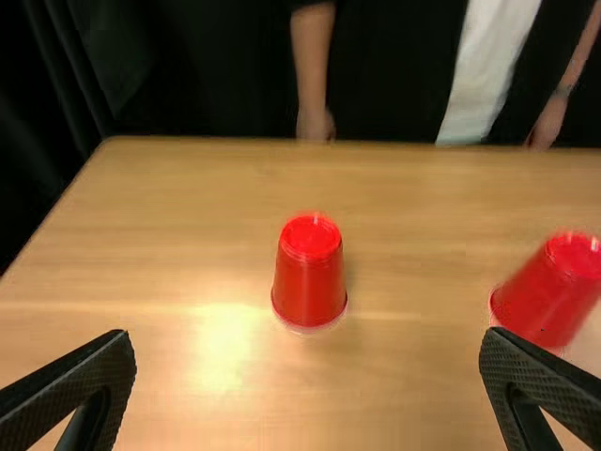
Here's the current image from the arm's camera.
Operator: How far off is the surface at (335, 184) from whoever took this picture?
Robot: 59.5 centimetres
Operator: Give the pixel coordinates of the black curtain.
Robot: (95, 57)
